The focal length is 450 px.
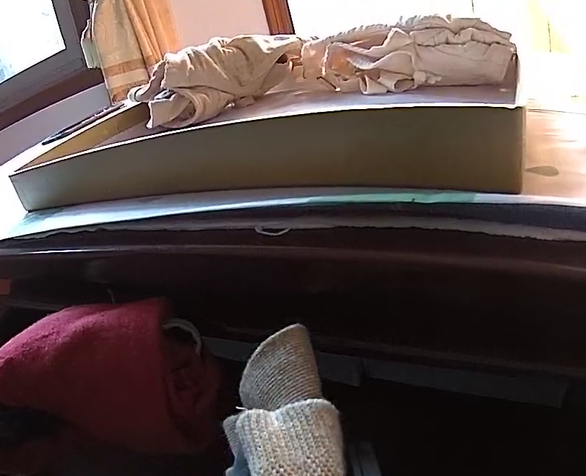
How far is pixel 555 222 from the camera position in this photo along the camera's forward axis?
0.379 ft

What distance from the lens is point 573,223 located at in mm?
113

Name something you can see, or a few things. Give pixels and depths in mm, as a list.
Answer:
- grey sock [290, 443]: 92 mm
- tray [282, 161]: 169 mm

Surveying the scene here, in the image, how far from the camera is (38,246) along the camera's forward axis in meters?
0.206

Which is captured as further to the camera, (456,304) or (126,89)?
(126,89)

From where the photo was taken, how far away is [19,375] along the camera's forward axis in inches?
6.13

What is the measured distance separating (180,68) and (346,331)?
0.867ft

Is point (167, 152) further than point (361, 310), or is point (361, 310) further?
point (167, 152)

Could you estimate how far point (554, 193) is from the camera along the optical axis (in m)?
0.133

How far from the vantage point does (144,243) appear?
0.564 feet

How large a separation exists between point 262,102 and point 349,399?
252mm

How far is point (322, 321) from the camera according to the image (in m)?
0.159

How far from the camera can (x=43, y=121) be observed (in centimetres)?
123.1

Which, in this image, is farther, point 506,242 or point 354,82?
point 354,82

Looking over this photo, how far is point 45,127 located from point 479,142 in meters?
1.432

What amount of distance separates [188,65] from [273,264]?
0.823 ft

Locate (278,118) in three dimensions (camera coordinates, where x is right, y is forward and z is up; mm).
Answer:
(-5, 160, 45)

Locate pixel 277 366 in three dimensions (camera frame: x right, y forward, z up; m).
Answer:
(-0.004, 0.118, -0.035)
